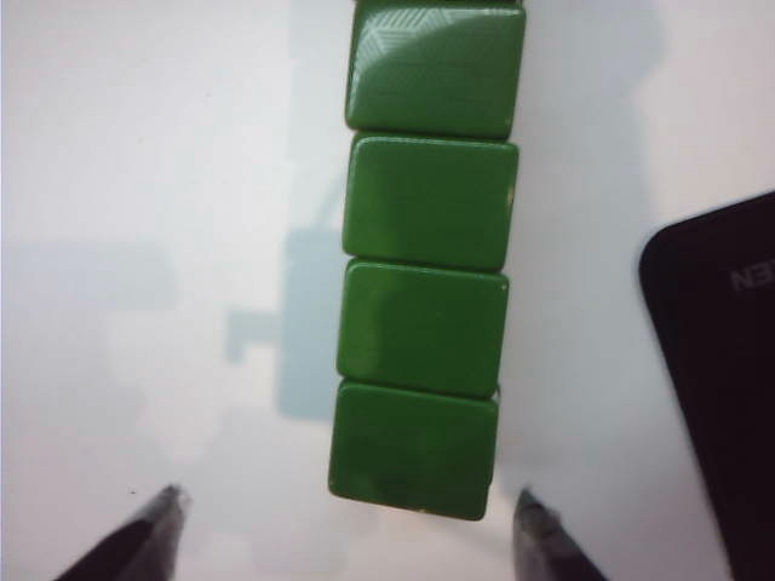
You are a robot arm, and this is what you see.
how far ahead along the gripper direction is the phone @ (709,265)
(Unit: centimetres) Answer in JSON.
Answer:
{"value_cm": 8.8}
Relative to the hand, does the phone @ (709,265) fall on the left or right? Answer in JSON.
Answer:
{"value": "right"}
